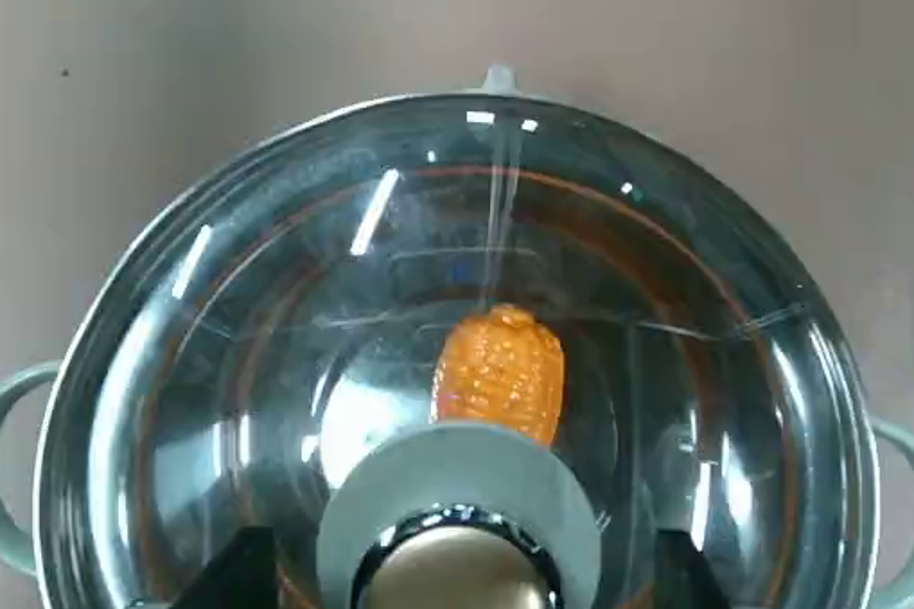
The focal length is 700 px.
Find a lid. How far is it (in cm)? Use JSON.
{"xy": [464, 340], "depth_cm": 25.4}
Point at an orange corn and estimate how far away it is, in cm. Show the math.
Pixel: (500, 361)
Edges: (443, 354), (562, 383)
Span in pixels = √((562 - 443)² + (383 - 354)²) = 122 px
Actual span ≈ 4.5 cm
Depth = focal length · actual span / span in pixels = 700 · 4.5 / 122 = 25.8 cm
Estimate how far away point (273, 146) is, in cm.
20.0
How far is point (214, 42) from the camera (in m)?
0.321
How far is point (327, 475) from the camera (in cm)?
25.3
